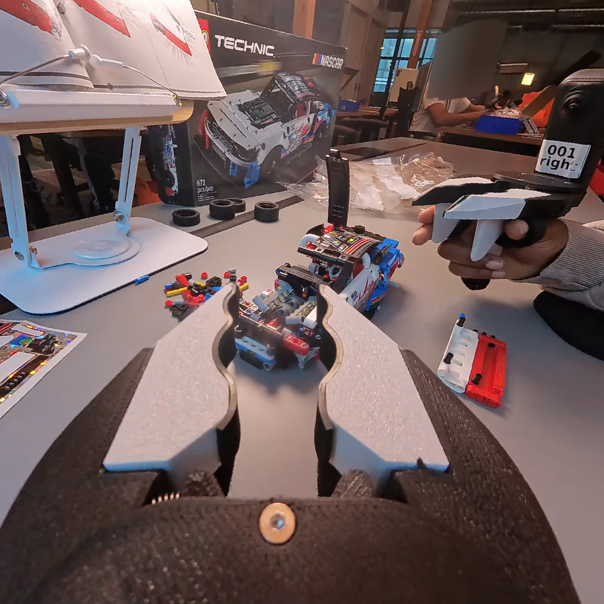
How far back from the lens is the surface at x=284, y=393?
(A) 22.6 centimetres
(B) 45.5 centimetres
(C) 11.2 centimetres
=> (A) 22.6 centimetres
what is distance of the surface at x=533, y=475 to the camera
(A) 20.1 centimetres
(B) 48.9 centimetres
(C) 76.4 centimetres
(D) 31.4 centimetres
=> (A) 20.1 centimetres
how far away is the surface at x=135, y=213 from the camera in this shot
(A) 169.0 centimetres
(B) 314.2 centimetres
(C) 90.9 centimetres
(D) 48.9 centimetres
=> (D) 48.9 centimetres
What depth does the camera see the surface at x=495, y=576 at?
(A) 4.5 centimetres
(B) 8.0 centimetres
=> (A) 4.5 centimetres
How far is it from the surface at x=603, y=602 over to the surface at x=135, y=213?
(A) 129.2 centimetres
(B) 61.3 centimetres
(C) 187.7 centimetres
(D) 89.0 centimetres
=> (B) 61.3 centimetres
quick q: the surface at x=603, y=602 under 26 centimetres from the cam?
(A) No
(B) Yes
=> (B) Yes
